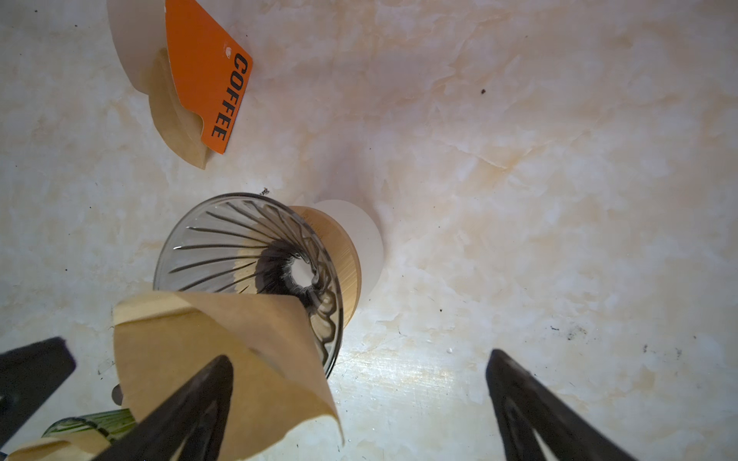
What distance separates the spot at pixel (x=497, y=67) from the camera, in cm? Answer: The camera is separated from the spot at pixel (x=497, y=67) by 24.0 cm.
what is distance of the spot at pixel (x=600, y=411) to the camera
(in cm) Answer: Looking through the camera, the spot at pixel (x=600, y=411) is about 22.6 cm away.
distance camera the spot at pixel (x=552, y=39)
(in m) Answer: In camera coordinates, the spot at pixel (x=552, y=39) has a depth of 0.229 m.
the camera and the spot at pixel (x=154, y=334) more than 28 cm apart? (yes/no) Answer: No.
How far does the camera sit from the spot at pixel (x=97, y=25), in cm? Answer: Measured from the camera, the spot at pixel (x=97, y=25) is 36.0 cm away.
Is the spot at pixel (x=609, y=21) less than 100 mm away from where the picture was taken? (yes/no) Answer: No.
